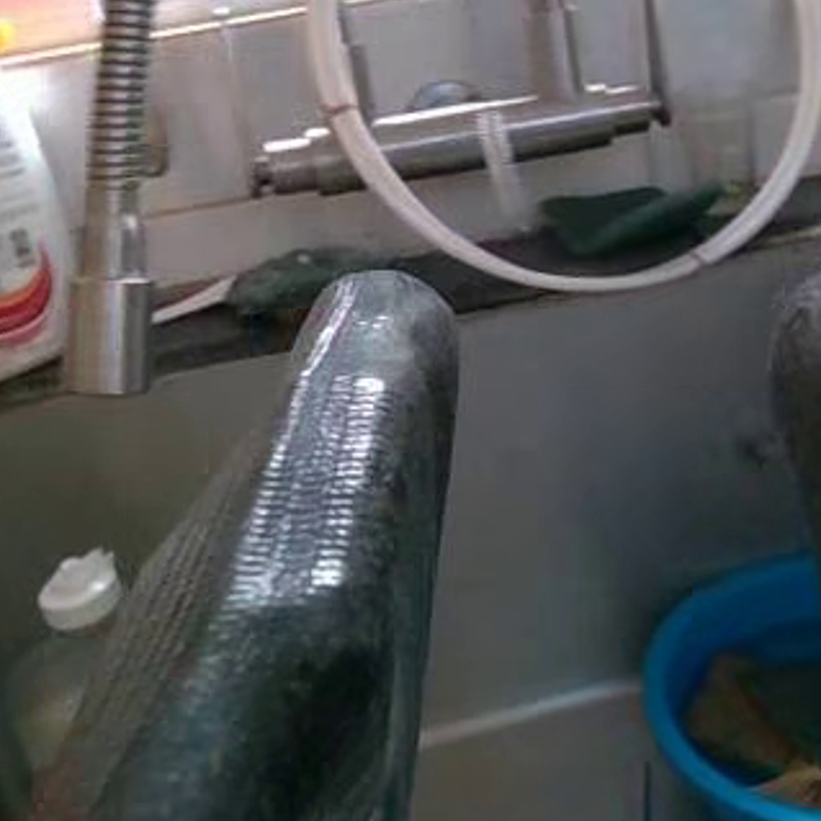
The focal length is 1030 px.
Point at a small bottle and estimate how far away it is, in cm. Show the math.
Location: (83, 590)
Edge pixels: (23, 748), (98, 548)
Size in pixels = sqrt((98 - 23)**2 + (748 - 548)**2) = 214 px
Real size ~ 8.5 cm
Depth = focal length * real size / size in pixels = 1030 * 8.5 / 214 = 40.9 cm
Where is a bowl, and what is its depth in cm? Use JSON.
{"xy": [757, 613], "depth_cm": 48.8}
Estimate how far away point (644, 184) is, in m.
0.496
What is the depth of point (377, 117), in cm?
48.9
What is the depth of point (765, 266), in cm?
47.3
